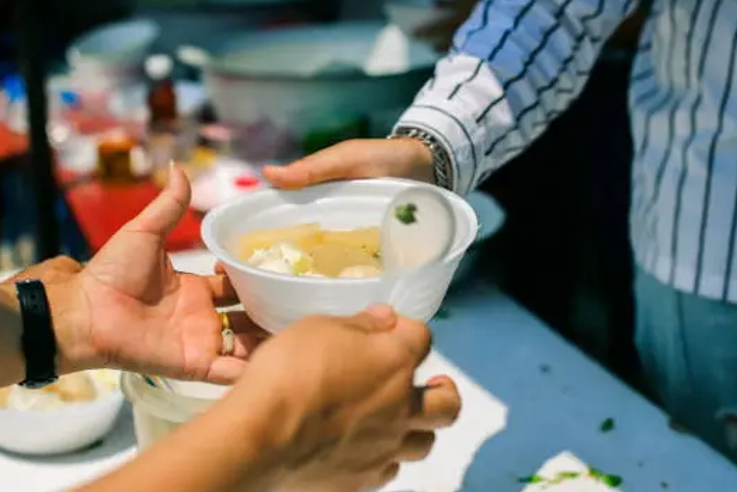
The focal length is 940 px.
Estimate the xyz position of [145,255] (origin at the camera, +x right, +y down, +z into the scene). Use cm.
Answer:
(-29, 1, 122)

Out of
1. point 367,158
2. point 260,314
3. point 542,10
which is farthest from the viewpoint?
point 542,10

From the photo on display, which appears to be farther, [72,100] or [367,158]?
[72,100]

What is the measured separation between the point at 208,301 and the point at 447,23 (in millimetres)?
1727

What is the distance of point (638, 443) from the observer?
142 cm

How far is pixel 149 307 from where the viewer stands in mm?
1215

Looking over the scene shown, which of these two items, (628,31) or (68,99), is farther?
(68,99)

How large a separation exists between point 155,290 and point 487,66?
2.12 feet

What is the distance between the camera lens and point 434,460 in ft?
4.56

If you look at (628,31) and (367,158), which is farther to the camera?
(628,31)

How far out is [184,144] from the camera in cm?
269

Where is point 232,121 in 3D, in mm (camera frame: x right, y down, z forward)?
(-375, -342, 2585)

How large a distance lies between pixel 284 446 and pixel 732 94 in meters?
1.01

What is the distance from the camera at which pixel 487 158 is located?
4.93 ft

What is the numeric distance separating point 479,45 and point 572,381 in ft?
1.89

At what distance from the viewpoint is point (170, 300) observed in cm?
123

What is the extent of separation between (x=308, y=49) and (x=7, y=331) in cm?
171

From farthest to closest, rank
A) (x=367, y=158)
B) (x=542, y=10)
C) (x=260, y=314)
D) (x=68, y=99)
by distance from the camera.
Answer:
(x=68, y=99) → (x=542, y=10) → (x=367, y=158) → (x=260, y=314)

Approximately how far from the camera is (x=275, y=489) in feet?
2.71

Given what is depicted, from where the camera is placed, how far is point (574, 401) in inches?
60.3

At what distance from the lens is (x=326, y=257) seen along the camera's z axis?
111cm

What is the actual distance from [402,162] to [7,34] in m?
3.46

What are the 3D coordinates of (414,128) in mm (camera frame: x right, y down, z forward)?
(70, -177, 1425)
